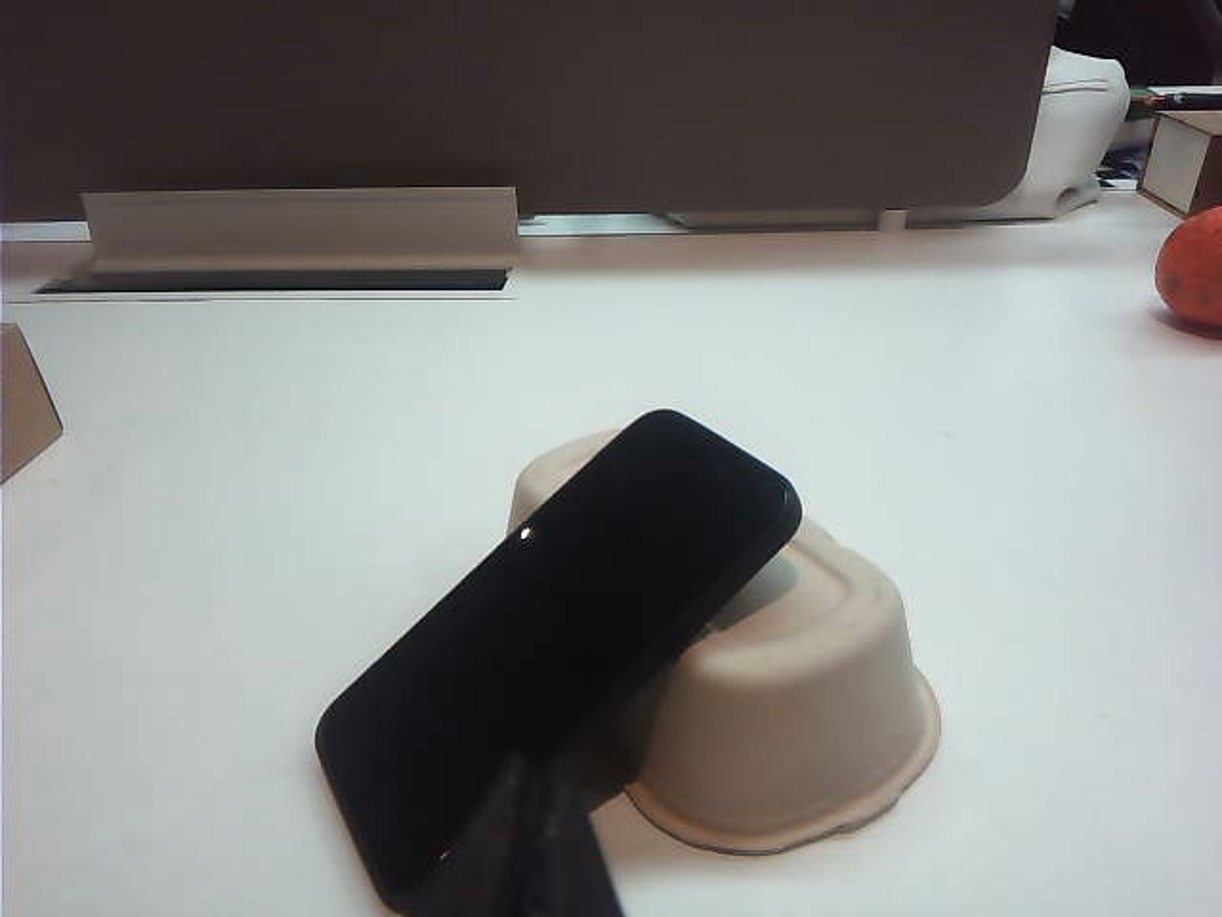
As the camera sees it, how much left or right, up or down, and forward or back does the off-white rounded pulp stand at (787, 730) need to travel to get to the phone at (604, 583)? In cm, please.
5.3 left, 3.9 up, 1.6 forward
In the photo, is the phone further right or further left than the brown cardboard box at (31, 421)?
right
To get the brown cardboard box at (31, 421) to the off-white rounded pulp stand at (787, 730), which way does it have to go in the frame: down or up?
down
